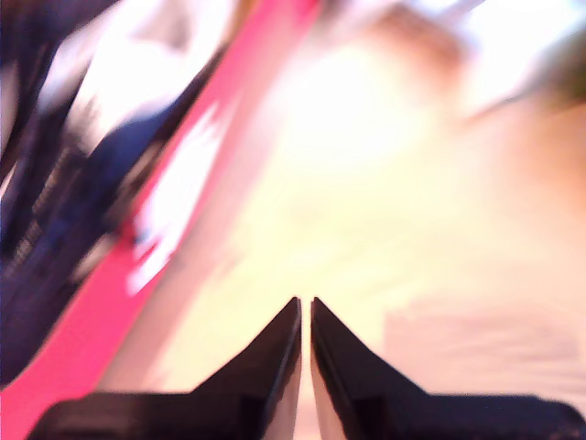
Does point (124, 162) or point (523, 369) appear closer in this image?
point (124, 162)

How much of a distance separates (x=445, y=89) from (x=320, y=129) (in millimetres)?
113

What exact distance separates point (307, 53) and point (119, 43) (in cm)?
16.5

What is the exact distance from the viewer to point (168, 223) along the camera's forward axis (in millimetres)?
243

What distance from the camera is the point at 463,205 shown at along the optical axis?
31.0 cm

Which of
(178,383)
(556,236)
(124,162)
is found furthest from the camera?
(556,236)

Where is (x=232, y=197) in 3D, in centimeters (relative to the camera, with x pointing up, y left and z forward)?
(1.7, 4.9, 30.5)

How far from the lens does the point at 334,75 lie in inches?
13.70

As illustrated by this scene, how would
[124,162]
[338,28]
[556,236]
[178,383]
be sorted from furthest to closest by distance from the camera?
[338,28] > [556,236] > [178,383] > [124,162]

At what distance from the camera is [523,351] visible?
10.71 inches

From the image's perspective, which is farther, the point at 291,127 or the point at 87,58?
the point at 291,127

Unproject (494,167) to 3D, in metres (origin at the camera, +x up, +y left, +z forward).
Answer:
(0.041, -0.151, 0.322)

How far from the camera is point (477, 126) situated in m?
0.336

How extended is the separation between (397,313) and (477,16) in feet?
0.741

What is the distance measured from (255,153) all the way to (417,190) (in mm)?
125

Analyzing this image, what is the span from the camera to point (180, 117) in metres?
0.225

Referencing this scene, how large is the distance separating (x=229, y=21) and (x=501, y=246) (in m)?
0.235

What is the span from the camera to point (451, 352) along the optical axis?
270mm

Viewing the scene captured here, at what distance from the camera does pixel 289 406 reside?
0.338 ft

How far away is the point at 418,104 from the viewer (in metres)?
0.341

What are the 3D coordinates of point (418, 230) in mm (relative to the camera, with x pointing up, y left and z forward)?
(-8, -87, 301)

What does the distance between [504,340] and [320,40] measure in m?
0.274
